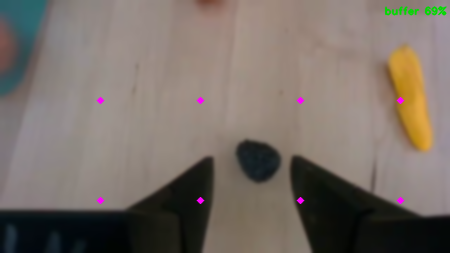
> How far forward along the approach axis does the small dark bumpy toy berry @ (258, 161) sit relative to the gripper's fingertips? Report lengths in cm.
~2.3 centimeters
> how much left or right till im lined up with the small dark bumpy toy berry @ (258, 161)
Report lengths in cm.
0.8 centimeters to the right
